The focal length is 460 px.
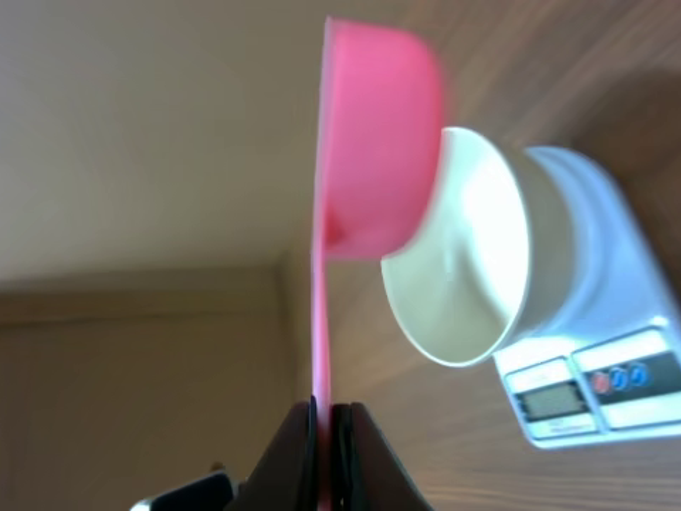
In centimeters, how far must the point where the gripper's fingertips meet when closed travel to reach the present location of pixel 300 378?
94.3

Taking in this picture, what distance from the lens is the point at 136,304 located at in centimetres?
101.6

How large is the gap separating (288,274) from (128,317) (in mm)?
364

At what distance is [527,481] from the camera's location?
0.398m

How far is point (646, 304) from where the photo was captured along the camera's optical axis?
0.900ft

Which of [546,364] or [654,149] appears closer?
[654,149]

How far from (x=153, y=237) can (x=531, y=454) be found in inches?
30.13

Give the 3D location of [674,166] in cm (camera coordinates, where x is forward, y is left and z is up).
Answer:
(27.9, -20.2, 5.4)

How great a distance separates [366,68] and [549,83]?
31.0cm

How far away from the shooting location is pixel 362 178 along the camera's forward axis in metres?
0.109

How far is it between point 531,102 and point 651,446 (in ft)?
0.869

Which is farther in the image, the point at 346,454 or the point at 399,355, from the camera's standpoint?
the point at 399,355

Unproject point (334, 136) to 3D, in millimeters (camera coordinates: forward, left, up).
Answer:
(107, 2, 28)

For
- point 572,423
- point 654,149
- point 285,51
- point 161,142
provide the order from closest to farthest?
point 654,149 → point 572,423 → point 285,51 → point 161,142

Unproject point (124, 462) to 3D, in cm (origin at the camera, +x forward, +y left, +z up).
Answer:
(89.4, 42.7, -40.8)

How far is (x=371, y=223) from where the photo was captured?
4.49 inches

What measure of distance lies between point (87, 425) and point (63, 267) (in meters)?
0.322

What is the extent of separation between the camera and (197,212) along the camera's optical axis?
0.854 meters

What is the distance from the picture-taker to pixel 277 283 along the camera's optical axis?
113.7cm

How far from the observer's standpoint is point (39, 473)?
844 mm

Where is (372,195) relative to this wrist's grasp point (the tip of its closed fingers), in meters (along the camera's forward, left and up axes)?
(0.016, -0.010, 0.049)

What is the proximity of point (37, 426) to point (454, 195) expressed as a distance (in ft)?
3.022

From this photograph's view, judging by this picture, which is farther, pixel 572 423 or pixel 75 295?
pixel 75 295

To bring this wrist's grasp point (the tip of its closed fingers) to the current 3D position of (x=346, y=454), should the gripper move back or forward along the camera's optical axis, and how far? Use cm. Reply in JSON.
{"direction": "back", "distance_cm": 2.2}

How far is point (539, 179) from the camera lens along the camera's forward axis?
280 mm

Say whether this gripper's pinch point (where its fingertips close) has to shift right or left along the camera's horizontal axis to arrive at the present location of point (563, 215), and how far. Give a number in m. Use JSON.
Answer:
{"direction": "right", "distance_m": 0.137}

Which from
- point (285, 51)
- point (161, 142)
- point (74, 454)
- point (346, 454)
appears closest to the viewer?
point (346, 454)
